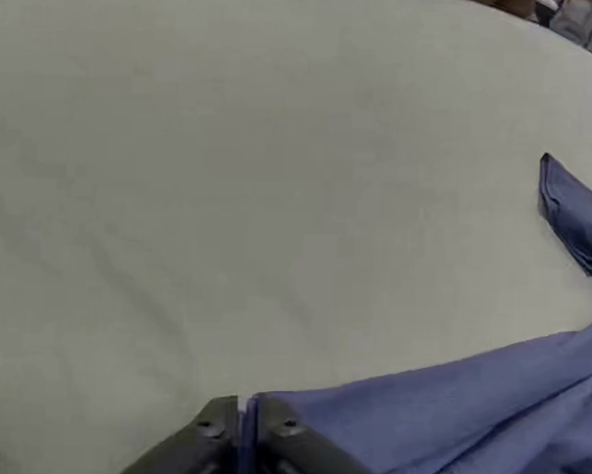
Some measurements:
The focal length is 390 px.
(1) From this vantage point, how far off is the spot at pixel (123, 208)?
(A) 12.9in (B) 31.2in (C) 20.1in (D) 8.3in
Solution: (D) 8.3in
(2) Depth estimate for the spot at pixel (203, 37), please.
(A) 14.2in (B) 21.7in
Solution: (A) 14.2in
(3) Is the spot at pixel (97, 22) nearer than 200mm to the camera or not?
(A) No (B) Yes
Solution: (A) No
